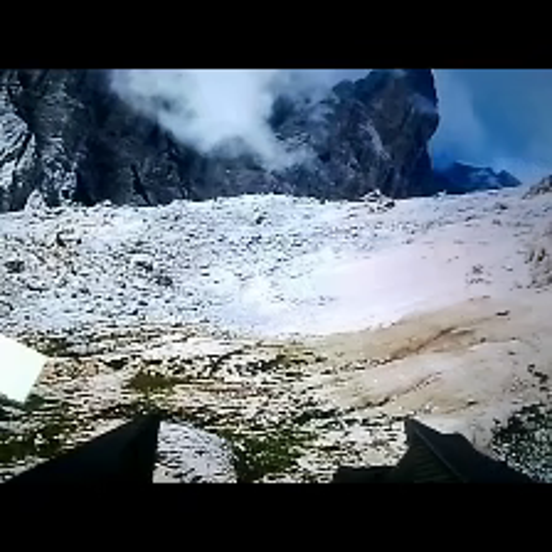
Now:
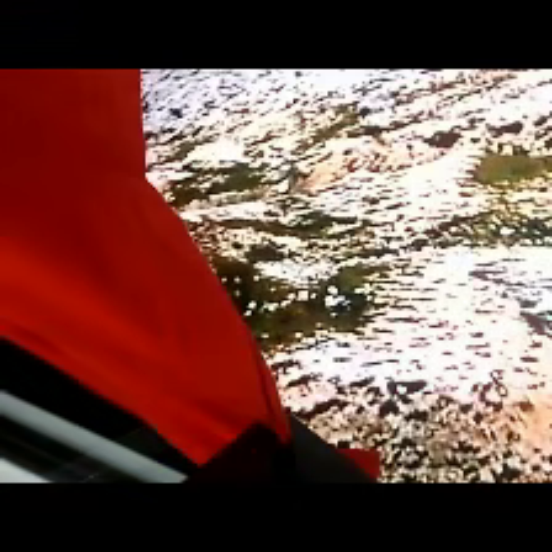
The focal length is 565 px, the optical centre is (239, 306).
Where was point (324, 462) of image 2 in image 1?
on the gripper
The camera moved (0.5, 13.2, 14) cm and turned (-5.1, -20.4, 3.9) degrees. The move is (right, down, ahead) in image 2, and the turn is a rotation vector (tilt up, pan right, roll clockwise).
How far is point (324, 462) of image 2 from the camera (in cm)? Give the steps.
In image 1: it moves with the camera, so can't triangulate
Estimated depth ≈ 12.7 cm
